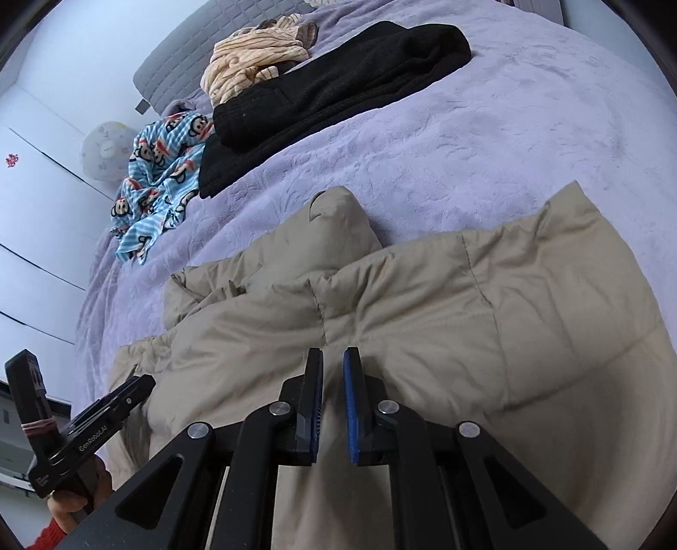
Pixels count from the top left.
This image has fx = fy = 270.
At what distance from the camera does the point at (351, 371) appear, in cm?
9.6 cm

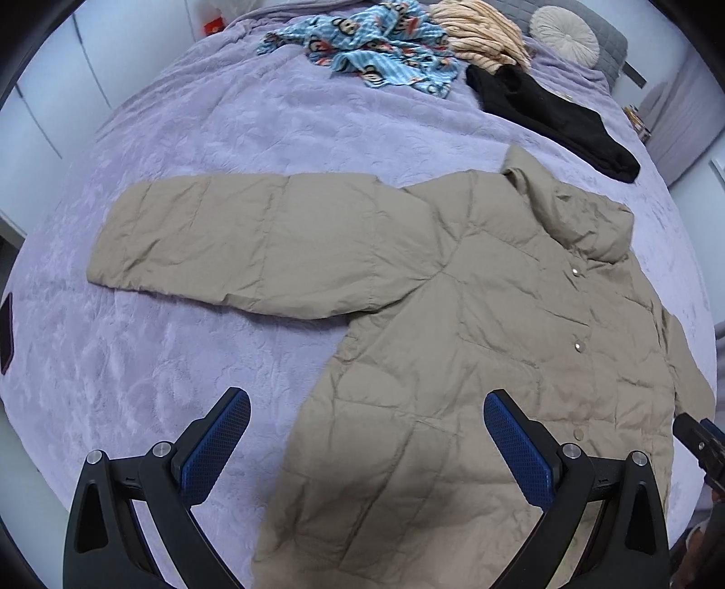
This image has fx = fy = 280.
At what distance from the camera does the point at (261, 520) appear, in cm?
17.8 cm

